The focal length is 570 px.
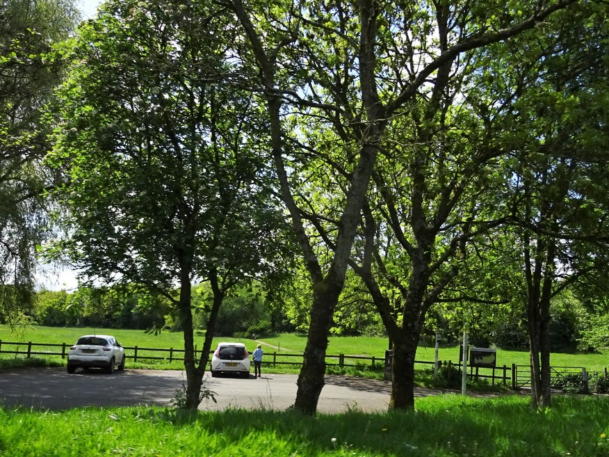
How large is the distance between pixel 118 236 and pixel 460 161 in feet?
20.9

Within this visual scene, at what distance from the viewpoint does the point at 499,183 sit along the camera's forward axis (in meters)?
10.1

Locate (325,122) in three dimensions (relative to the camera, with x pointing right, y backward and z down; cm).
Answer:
(51, -1389, -259)

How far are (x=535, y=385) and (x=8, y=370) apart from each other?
2171 cm

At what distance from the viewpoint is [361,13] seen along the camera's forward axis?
1014 cm

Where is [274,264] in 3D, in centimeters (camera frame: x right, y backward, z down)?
(-52, -975, 62)

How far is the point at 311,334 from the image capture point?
351 inches

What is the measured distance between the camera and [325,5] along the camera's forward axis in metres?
12.8

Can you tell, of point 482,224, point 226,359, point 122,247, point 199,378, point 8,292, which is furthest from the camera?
point 226,359

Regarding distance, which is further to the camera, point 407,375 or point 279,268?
point 407,375

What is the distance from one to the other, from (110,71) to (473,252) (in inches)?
440

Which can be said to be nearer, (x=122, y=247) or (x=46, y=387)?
(x=122, y=247)

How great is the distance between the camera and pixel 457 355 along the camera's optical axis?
234 feet

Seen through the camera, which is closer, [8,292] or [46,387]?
[46,387]

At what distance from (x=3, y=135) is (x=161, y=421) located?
1200cm

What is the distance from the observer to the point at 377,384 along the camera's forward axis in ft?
97.4

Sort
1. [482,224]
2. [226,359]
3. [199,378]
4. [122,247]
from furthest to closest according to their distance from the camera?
[226,359]
[482,224]
[199,378]
[122,247]

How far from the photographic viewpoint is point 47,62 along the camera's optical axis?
1217 centimetres

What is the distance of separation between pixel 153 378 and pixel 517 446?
2222 centimetres

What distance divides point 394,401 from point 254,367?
22251 mm

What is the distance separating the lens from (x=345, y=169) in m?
14.1

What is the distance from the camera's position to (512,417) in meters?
7.97

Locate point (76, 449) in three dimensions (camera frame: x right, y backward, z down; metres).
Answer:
(-1.87, -4.61, 1.81)
